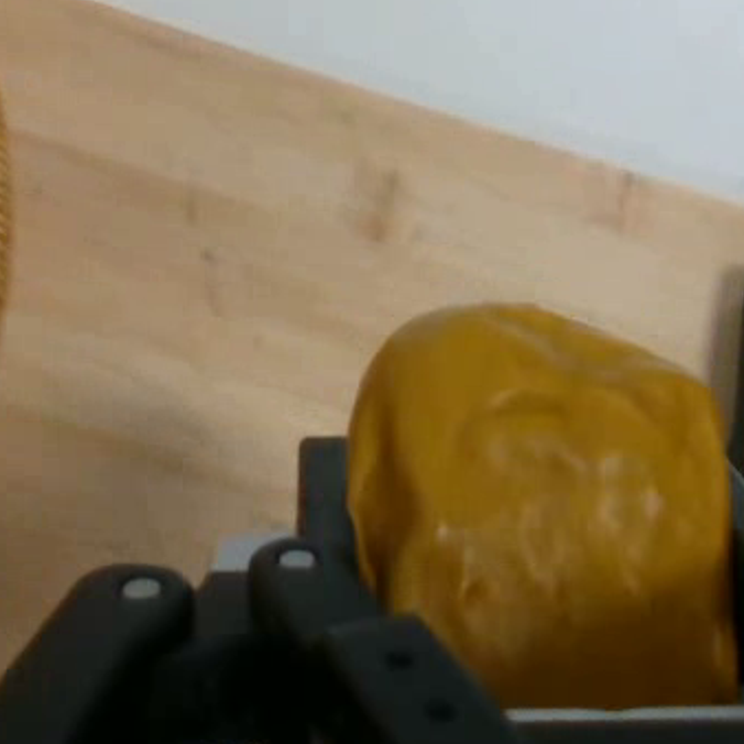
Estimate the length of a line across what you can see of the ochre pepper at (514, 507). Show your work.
True span ≈ 4.5 cm
Endpoints: (351, 515), (729, 498)
Span in the image = √((729 − 351)² + (515 − 498)²) = 378 px
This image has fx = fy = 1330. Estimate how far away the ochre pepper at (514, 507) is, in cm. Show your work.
Distance = focal length × true span / span in the image = 1330 × 4.5 / 378 = 15.8 cm
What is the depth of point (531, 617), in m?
0.147
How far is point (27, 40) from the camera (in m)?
0.367
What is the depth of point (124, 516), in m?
0.324
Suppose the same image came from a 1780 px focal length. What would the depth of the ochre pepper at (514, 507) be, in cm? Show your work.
Distance = focal length × true span / span in the image = 1780 × 4.5 / 378 = 21.2 cm
